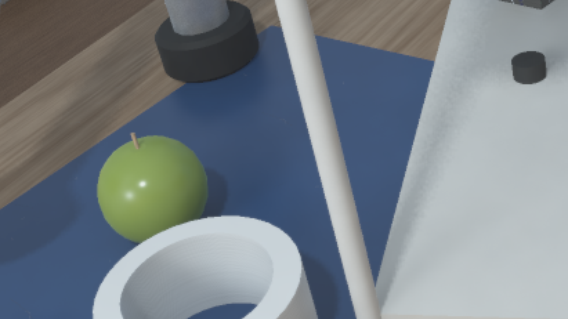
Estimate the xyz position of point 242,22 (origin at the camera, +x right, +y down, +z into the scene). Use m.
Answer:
(-0.031, -0.103, 0.740)

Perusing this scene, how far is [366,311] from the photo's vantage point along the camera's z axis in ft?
1.547

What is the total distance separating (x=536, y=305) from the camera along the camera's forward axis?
0.460 metres

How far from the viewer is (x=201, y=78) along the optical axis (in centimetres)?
74.1

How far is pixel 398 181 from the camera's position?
1.930ft

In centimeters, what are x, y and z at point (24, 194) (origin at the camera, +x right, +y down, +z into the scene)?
(-17.8, 2.4, 67.3)

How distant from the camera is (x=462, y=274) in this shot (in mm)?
488

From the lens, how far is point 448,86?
633mm

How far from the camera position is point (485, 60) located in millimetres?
650

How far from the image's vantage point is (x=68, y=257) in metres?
0.600

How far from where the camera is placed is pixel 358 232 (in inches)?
17.66
